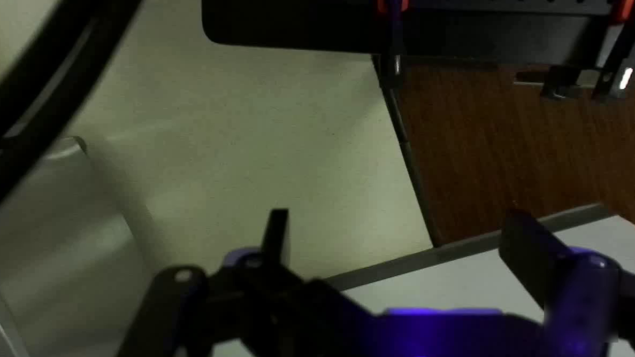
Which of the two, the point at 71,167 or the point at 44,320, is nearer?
the point at 44,320

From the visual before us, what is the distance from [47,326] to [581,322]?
1333mm

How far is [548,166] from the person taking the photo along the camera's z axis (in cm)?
138.4

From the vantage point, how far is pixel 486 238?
54.49 inches

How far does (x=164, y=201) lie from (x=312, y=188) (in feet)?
1.95

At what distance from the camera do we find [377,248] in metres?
1.49

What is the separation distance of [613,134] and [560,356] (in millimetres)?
1597

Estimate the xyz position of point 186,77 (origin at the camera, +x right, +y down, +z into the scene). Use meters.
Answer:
(-0.471, -0.363, 1.414)

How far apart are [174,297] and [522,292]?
3.809 ft

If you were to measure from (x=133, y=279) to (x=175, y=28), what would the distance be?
3.029ft

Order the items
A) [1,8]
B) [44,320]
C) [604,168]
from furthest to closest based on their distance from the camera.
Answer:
1. [604,168]
2. [1,8]
3. [44,320]

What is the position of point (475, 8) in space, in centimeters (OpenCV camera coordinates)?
(14.4, -15.6, 35.9)

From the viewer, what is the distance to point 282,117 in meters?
1.42

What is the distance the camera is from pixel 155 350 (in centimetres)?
8.2

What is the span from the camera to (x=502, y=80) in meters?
1.33

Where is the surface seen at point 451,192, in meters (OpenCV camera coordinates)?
(0.496, 0.052, 1.449)

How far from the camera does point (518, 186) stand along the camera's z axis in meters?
1.41

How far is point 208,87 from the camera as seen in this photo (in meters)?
1.42

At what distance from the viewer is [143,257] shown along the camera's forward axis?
1620 mm

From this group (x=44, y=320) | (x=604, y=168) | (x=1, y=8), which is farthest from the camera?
(x=604, y=168)

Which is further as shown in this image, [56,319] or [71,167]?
[71,167]

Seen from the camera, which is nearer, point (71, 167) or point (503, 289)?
point (503, 289)

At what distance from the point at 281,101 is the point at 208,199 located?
477 millimetres
